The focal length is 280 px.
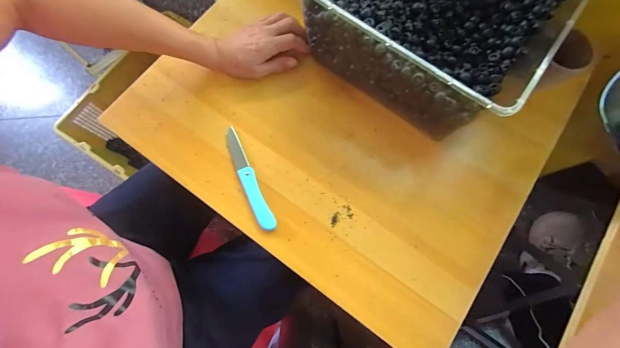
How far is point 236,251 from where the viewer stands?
1.660 ft

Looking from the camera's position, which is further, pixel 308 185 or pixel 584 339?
pixel 308 185

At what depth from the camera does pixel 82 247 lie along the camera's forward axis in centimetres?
23.1

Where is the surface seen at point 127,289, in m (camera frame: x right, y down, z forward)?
(-0.160, 0.101, 0.242)

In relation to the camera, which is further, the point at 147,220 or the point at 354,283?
the point at 147,220

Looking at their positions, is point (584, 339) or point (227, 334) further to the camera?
point (227, 334)

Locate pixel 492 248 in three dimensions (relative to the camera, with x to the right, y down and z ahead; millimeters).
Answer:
(246, 101, 373)

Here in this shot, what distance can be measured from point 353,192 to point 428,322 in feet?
0.618

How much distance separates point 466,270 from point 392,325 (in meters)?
0.123

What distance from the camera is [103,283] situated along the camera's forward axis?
0.233m

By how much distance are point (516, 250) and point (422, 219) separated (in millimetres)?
677

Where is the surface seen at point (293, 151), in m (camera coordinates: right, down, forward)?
(-0.025, -0.034, 0.419)

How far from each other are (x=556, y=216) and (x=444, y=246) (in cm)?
61.1

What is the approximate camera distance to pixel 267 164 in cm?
41.5

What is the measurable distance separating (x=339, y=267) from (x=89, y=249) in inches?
10.84

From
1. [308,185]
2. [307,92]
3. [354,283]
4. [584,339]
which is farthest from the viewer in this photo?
[307,92]

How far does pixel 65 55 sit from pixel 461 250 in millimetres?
1432

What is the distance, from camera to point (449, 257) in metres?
0.377

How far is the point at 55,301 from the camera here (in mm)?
206

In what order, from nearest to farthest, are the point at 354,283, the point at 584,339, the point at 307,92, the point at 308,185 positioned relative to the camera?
the point at 584,339 < the point at 354,283 < the point at 308,185 < the point at 307,92

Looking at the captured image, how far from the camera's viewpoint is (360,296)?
363 millimetres

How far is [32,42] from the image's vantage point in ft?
3.388

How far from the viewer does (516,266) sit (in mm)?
821
